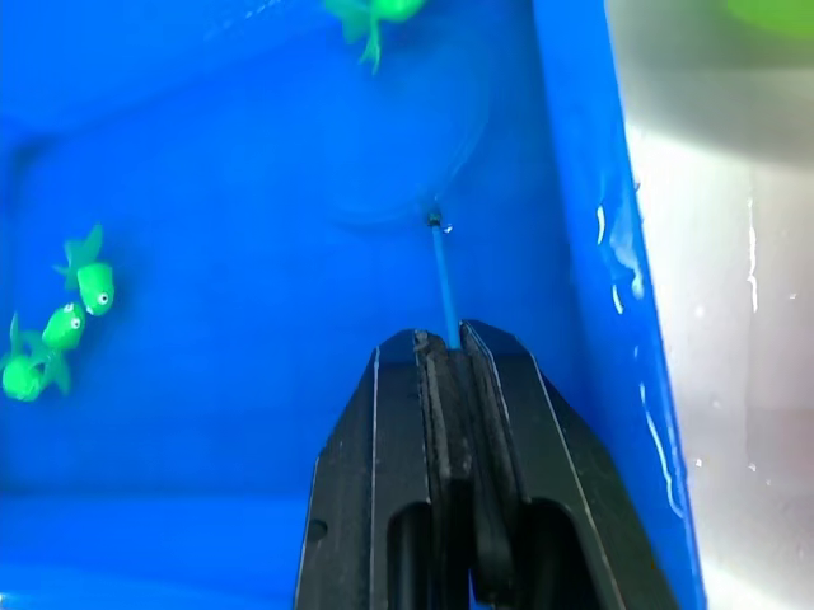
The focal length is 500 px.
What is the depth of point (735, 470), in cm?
13.9
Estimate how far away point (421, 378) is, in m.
0.07
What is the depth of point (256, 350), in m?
0.17
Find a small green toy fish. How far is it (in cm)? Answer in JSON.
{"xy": [64, 331], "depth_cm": 19.6}
